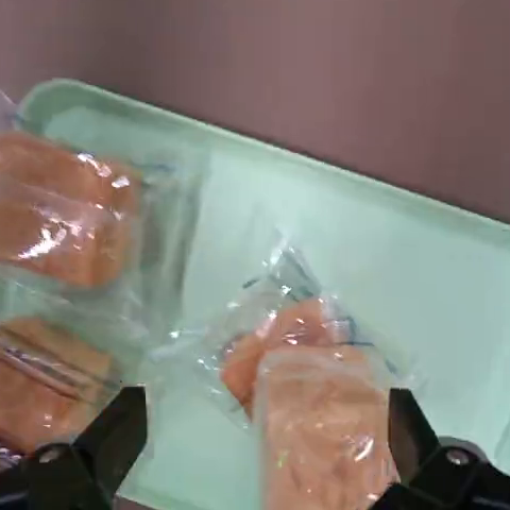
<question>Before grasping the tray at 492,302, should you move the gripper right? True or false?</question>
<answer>True</answer>
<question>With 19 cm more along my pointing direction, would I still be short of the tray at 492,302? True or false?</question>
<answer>False</answer>
